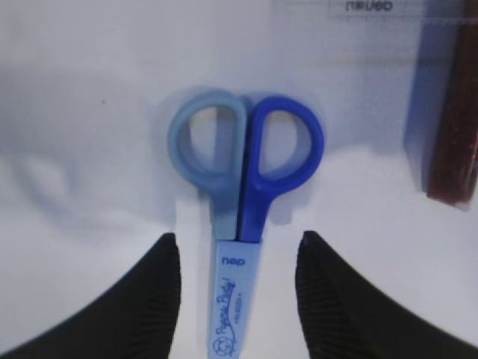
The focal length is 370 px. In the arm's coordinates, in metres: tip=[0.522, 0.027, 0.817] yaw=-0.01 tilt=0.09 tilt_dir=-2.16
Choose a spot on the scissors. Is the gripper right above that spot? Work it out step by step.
Scissors: at (241, 194)
Spot straight below the gripper: (238, 215)
Gap right in the image: about 0.001 m
Gap up in the image: about 0.007 m
Image right, in the arm's axes = (cos(yaw), sin(yaw)) = (cos(-0.01), sin(-0.01)) = (1.000, -0.010)
Image up, in the arm's axes = (-sin(yaw), cos(yaw)) = (0.010, 1.000)
Move = gap right * image right + gap up * image up = 0.001 * (1.000, -0.010) + 0.007 * (0.010, 1.000) = (0.001, 0.007) m
Target = tip + move = (0.522, 0.027) + (0.001, 0.007) = (0.523, 0.034) m
Length of the move = sqrt(0.001^2 + 0.007^2) = 0.007 m
Lined up (within 0.02 m)? 0.007 < 0.02, so yes
